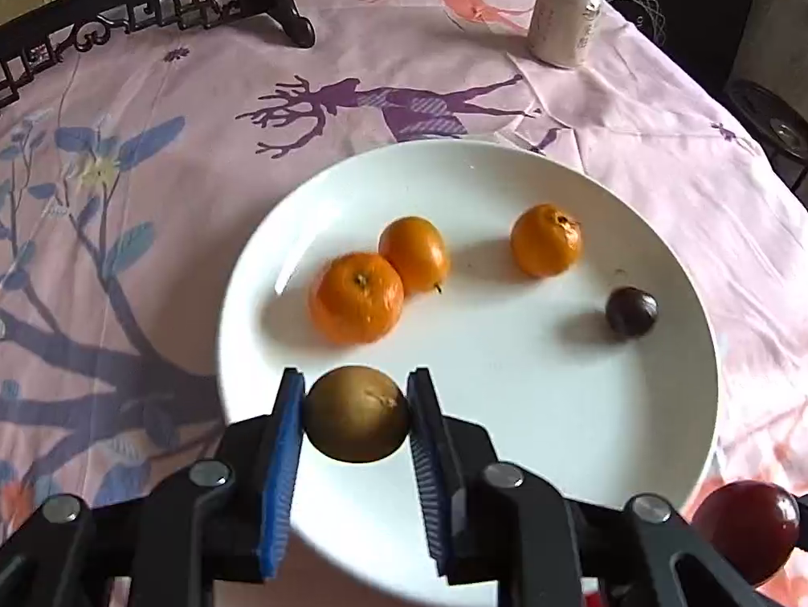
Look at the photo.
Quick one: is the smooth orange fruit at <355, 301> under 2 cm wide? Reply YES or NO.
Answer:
NO
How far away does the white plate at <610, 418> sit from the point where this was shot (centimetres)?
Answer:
~21.8 cm
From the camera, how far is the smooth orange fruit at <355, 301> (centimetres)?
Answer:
~22.1 cm
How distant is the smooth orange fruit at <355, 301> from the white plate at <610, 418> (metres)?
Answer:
~0.144 m
